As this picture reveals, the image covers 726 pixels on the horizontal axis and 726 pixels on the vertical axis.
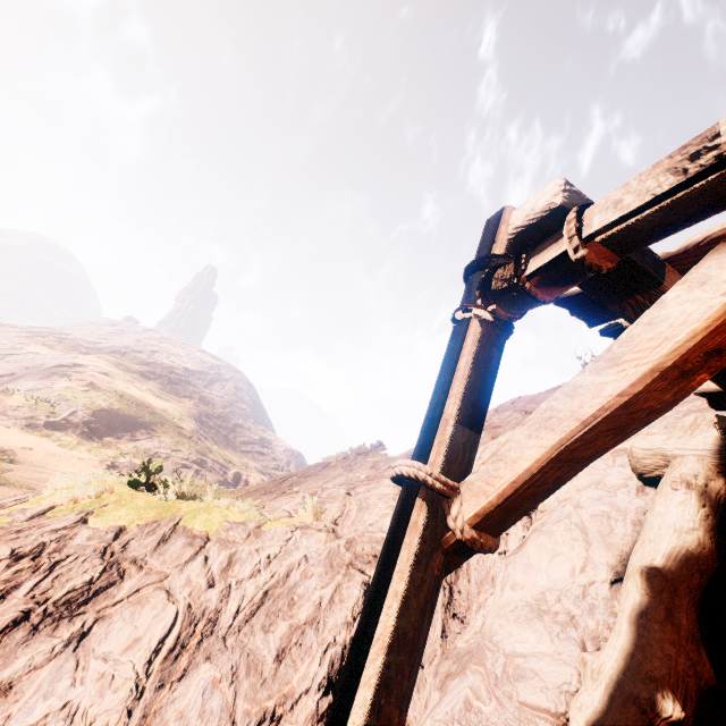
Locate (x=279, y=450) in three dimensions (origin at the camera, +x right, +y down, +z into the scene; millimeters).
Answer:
(-14872, 15682, 64750)

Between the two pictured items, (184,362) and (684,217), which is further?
(184,362)

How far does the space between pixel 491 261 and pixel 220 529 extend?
3984mm

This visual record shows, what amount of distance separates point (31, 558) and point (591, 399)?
465 cm

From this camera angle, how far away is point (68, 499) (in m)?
4.04

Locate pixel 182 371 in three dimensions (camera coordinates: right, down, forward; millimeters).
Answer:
(-32149, 1512, 64500)

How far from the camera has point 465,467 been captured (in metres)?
1.71

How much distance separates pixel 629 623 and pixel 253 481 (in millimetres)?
42917

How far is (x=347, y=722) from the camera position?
141 cm

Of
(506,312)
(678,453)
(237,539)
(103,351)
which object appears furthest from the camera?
(103,351)

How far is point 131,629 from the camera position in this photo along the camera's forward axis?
3.04m

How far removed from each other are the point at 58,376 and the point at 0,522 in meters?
43.3

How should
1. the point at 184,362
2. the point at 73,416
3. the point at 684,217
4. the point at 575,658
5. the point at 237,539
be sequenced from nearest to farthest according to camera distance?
the point at 684,217 → the point at 575,658 → the point at 237,539 → the point at 73,416 → the point at 184,362

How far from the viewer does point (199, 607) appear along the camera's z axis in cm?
336

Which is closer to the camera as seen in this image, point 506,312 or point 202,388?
point 506,312

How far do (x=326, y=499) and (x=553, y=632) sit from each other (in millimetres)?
3766

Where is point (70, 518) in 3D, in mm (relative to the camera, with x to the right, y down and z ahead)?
(-3135, 1674, 3896)

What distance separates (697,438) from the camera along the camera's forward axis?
2.70m

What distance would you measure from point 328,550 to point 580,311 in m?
3.72

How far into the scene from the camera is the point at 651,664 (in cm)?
191

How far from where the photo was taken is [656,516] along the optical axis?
2492mm

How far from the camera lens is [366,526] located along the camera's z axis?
15.6 feet

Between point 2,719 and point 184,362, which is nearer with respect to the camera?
point 2,719
